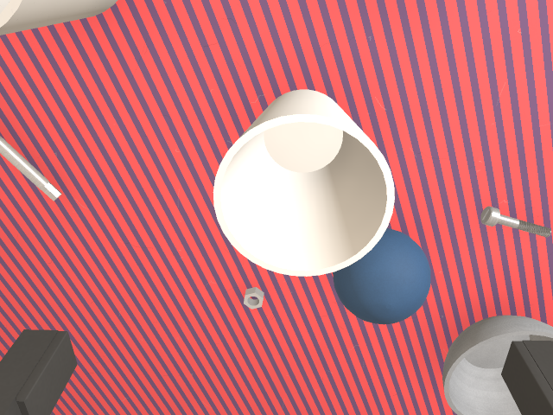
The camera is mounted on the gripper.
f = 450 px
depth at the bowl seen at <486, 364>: 32.8 centimetres
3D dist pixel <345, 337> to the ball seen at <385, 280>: 10.6 centimetres
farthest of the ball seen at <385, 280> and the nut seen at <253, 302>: the nut
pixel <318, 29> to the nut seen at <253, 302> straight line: 18.2 centimetres
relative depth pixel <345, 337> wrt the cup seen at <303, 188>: 7.8 centimetres
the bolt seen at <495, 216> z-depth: 26.5 centimetres
